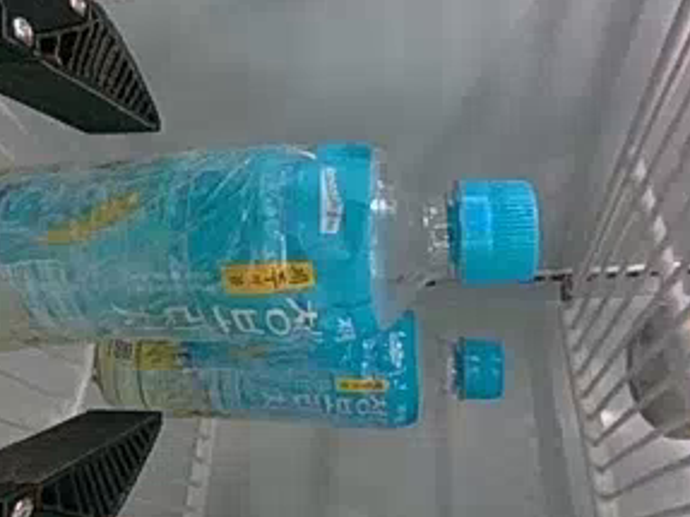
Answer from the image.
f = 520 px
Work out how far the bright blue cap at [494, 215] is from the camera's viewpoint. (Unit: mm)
143
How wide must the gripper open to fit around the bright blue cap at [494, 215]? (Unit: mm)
23
